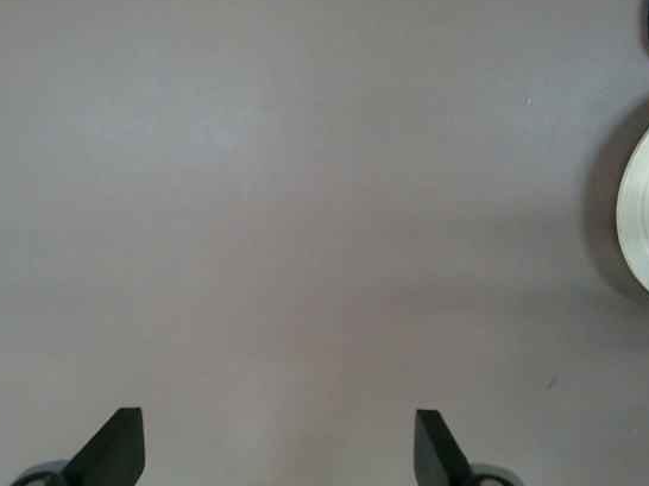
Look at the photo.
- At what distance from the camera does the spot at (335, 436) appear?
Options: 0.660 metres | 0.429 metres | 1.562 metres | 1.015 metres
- 0.660 metres
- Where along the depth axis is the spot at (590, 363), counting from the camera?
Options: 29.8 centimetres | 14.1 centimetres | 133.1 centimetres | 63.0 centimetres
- 63.0 centimetres
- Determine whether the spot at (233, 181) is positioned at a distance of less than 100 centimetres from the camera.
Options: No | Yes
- Yes
